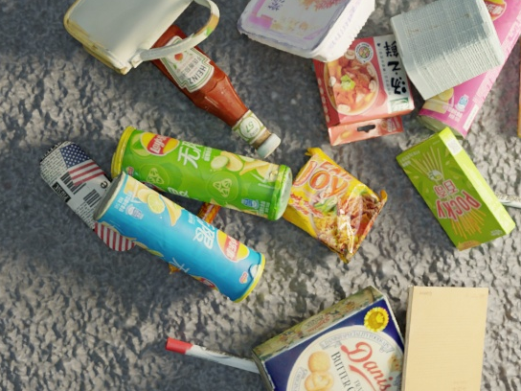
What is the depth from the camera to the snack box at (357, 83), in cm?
113.7
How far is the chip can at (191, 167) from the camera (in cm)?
109.6
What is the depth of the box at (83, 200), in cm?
111.9
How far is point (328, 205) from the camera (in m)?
1.124
